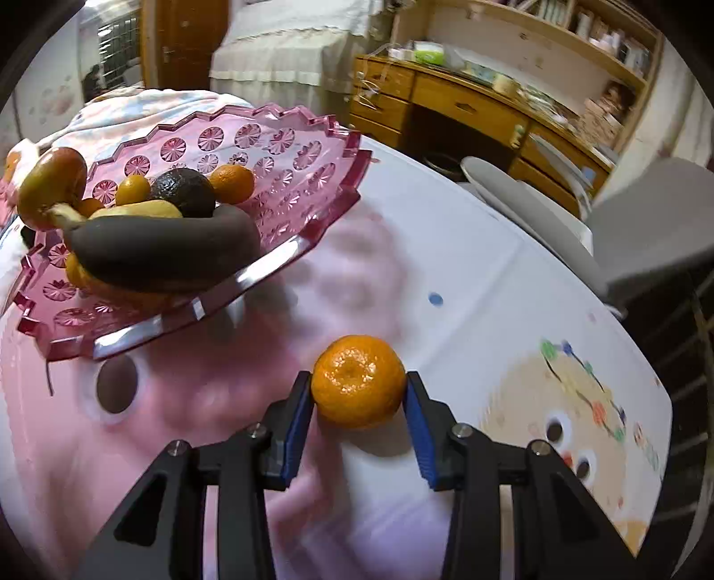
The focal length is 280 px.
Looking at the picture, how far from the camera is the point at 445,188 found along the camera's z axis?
0.892 feet

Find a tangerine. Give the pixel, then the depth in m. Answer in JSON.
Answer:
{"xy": [358, 382], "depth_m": 0.098}

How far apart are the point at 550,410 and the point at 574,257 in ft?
0.627

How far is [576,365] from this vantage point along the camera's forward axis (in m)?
0.165

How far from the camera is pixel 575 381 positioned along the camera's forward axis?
0.516ft

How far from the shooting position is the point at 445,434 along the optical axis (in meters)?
0.075

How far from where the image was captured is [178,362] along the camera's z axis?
0.438ft

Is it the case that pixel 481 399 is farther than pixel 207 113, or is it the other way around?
pixel 207 113

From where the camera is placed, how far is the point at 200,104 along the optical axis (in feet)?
2.414

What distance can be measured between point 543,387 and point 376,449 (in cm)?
12.4

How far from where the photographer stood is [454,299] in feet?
0.603

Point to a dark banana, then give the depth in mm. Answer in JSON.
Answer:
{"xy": [161, 252], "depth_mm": 79}

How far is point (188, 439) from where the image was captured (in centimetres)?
11.1

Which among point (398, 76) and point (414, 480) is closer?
point (414, 480)

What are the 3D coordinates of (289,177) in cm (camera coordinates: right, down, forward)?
(-5.5, -10.4, 19.8)

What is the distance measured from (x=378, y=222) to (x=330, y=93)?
130.7cm

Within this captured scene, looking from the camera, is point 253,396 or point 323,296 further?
point 323,296

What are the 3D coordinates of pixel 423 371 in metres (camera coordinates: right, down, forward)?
(0.038, 0.037, 0.152)

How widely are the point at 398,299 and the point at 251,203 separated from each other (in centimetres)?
14.2

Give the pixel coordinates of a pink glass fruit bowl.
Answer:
(286, 147)
